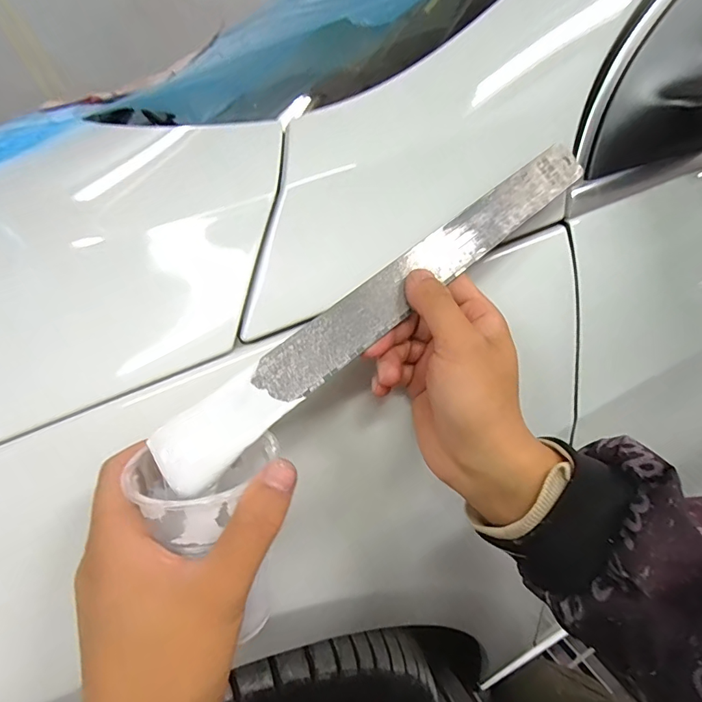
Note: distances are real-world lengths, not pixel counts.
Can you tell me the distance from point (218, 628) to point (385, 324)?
17.0cm

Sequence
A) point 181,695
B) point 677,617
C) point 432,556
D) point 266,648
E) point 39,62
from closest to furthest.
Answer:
point 181,695, point 677,617, point 266,648, point 432,556, point 39,62

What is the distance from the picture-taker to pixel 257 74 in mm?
562

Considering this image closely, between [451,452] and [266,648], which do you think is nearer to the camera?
[451,452]

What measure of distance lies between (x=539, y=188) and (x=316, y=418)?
8.91 inches

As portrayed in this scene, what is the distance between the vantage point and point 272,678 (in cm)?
37.1

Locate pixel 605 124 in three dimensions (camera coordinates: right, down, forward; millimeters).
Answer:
(207, -184, 368)

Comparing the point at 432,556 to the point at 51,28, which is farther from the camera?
the point at 51,28

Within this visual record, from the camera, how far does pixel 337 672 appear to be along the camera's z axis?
40.5cm

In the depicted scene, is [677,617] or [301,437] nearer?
[677,617]

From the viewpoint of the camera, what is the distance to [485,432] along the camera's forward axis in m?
0.241

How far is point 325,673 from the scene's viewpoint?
399 millimetres

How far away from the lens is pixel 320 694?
1.315ft

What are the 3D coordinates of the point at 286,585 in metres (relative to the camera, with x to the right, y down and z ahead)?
(-0.043, 0.156, 0.301)

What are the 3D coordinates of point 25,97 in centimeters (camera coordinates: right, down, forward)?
(-151.8, -118.2, 211.4)

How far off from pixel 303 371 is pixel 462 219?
0.488 ft

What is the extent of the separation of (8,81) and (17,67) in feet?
0.251

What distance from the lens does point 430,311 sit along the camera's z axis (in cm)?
25.4

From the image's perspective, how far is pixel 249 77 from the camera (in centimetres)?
56.3

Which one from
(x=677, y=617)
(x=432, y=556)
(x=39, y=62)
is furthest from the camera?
(x=39, y=62)

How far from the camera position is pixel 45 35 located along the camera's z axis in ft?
6.951

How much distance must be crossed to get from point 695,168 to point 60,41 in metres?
2.779

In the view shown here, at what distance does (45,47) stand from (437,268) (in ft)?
9.022
